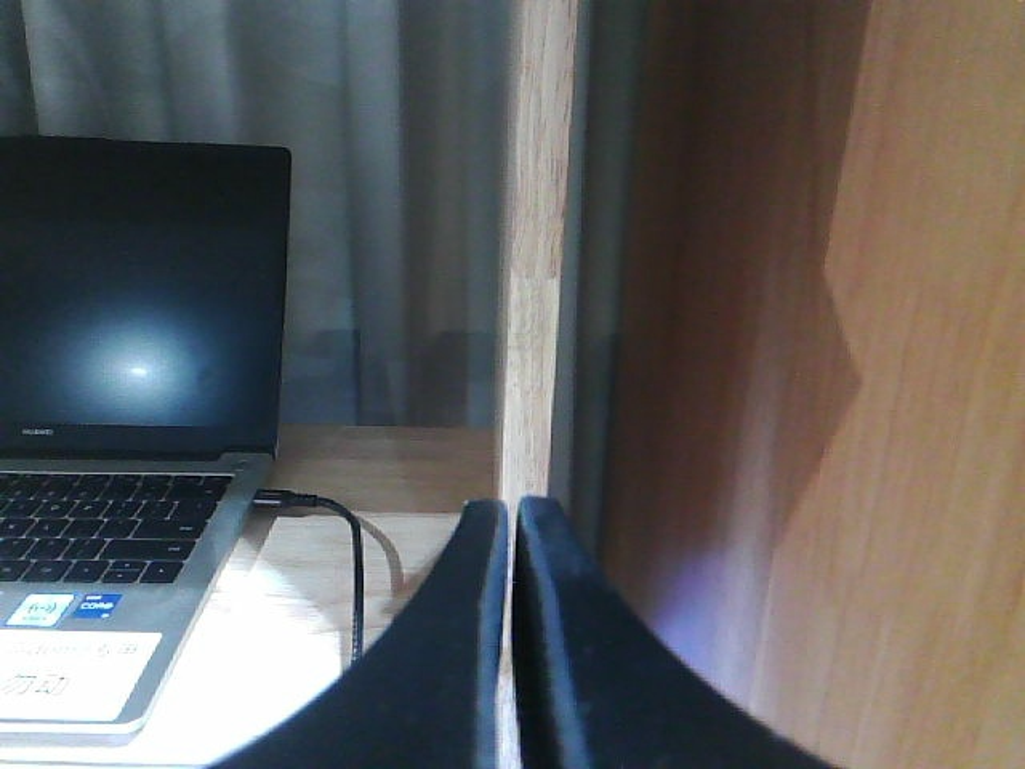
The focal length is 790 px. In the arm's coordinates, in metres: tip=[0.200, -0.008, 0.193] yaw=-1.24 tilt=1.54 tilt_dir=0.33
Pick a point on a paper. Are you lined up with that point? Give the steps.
Paper: pixel (58, 673)
Spot straight below the gripper: below the image
Error right in the image ≈ -0.183 m
Error up in the image ≈ 0.165 m
Image right, in the arm's axes = (cos(yaw), sin(yaw)) = (cos(-1.24), sin(-1.24)) = (0.325, -0.946)
Image up, in the arm's axes = (-sin(yaw), cos(yaw)) = (0.946, 0.325)
Move = error right · image right + error up · image up = -0.183 · (0.325, -0.946) + 0.165 · (0.946, 0.325) = (0.097, 0.227) m
New position = tip + move = (0.200, -0.008) + (0.097, 0.227) = (0.297, 0.219) m
Distance to move = √(0.097² + 0.227²) = 0.247 m
Lined up (within 0.02 m)? 0.247 ≥ 0.02, so no
